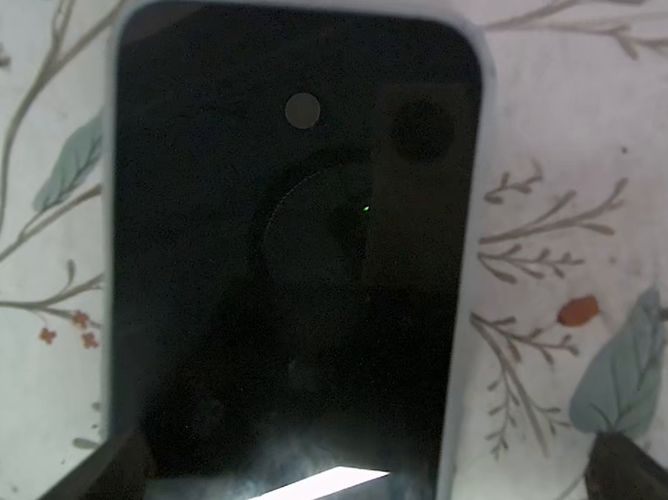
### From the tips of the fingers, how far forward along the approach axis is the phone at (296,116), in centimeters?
2.5 cm

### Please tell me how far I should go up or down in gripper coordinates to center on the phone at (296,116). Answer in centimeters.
up: 6.1 cm

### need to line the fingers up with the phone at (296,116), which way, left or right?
left

